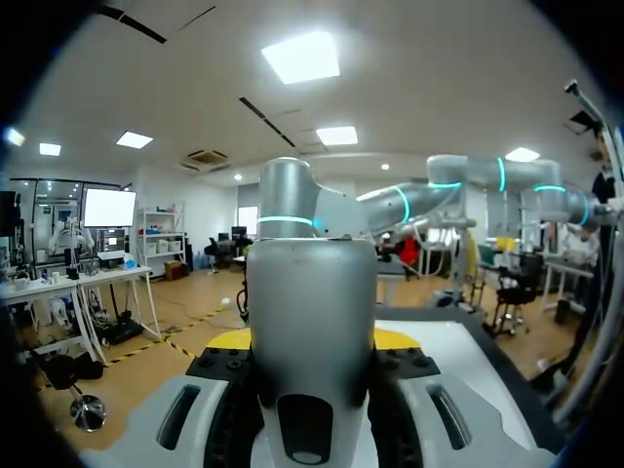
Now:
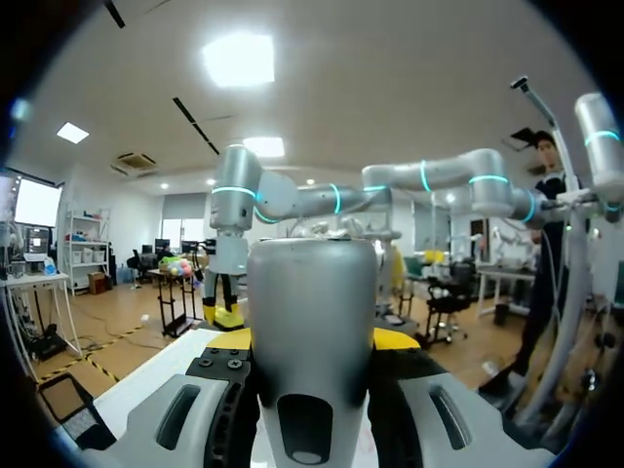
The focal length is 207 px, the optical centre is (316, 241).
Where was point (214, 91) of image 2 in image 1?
[279, 88]
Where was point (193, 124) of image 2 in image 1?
[263, 119]
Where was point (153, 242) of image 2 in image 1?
[229, 230]
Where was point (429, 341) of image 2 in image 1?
[494, 332]
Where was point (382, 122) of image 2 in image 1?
[449, 107]
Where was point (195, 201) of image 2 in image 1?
hidden
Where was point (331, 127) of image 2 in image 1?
[402, 114]
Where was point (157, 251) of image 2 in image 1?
[234, 237]
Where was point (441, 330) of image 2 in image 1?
[506, 321]
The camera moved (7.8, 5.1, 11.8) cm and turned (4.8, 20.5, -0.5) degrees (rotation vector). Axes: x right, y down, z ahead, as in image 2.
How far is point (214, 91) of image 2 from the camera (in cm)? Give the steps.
Same point in image 1: (279, 88)
Lens distortion: too large to triangulate
Estimated depth ≈ 155.3 cm
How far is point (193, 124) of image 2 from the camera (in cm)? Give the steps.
Same point in image 1: (263, 119)
Lens distortion: too large to triangulate
Estimated depth ≈ 206.8 cm
